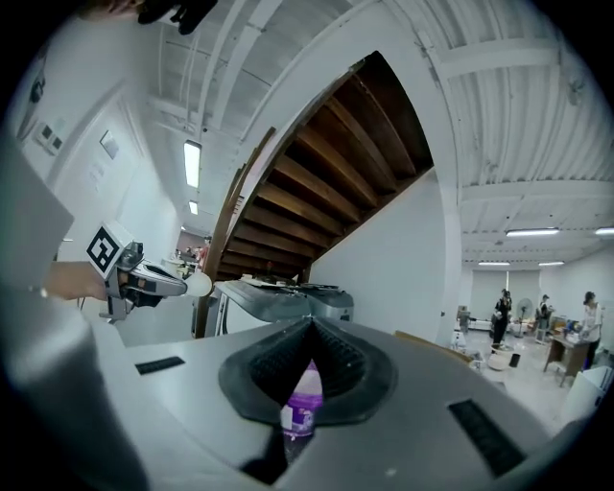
the machine at pixel [288, 297] to point [178, 236] dist:
491.0 centimeters.
point [412, 323] observed depth:
106.7 centimeters.
distant one of the scoop bowl at pixel [199, 285], the machine at pixel [288, 297]:
The machine.
point [382, 272] observed depth:
139.9 centimeters.
